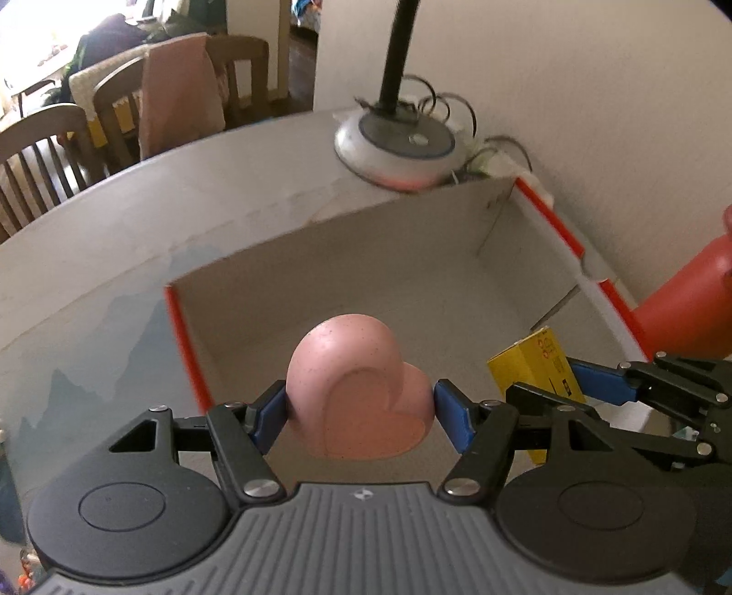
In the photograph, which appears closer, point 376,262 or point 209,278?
point 209,278

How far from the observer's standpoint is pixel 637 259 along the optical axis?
0.369 metres

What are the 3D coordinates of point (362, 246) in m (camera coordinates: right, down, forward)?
(-0.001, -0.042, 0.234)

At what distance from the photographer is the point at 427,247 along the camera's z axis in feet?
0.887

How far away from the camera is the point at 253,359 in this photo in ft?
0.815

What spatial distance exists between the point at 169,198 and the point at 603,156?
54.7cm

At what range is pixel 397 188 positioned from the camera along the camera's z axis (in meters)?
0.365

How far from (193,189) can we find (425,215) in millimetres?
260

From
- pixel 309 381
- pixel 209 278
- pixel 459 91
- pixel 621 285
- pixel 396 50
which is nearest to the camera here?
pixel 309 381

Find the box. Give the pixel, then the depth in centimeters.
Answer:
[503, 256], 32.2 centimeters

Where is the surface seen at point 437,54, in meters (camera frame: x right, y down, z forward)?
(0.133, -0.453, 0.487)

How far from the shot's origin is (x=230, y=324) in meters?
0.222

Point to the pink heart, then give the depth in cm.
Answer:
(357,384), 11.9 cm

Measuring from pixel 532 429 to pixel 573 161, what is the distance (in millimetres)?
468

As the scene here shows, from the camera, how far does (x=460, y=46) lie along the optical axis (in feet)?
1.443

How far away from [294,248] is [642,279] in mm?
473

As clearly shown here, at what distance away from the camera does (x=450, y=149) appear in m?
0.374

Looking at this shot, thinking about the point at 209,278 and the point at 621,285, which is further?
the point at 621,285

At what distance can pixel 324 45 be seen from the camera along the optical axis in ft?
2.368
